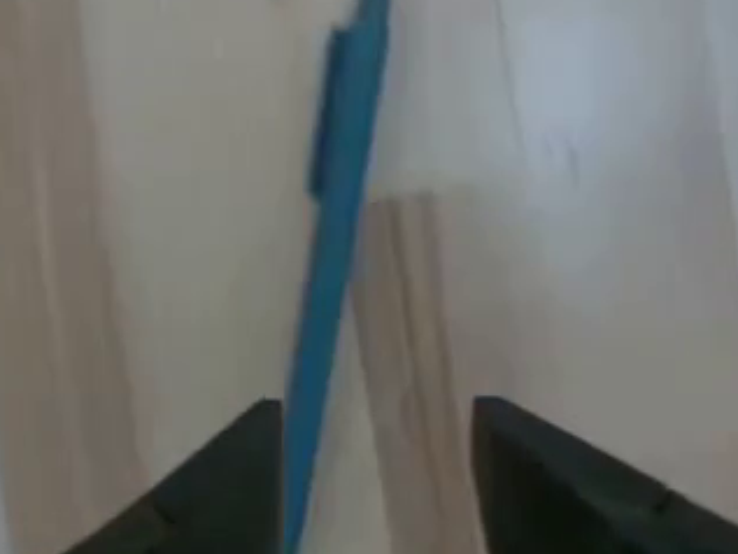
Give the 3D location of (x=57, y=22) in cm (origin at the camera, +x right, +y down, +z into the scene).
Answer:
(-7.3, -6.0, 17.2)

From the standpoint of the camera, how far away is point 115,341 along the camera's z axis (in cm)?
17.3

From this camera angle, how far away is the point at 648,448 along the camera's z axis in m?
0.177

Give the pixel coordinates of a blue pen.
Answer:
[334, 243]

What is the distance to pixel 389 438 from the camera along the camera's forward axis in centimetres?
17.6

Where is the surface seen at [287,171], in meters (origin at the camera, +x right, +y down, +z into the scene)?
(-0.019, -0.024, 0.174)

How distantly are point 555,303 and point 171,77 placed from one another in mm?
102

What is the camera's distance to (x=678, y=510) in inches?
2.84

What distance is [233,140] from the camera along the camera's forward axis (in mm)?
173

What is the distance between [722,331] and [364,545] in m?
0.095

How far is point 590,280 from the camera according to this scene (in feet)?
0.579

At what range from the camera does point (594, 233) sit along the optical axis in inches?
6.94

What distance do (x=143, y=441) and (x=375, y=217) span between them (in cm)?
7.6

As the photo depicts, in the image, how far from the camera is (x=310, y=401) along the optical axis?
0.173 metres

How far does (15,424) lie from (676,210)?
16.1cm
